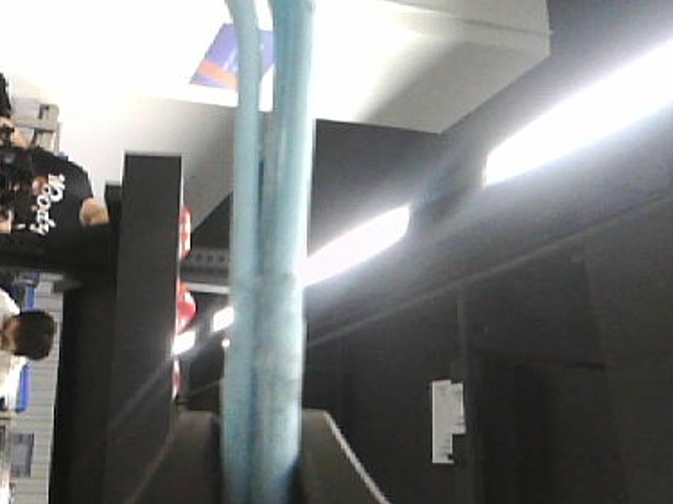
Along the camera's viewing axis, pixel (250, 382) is 4.6 inches out.
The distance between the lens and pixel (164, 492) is 3.7 inches.
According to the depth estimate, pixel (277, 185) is 4.0 inches from the camera.
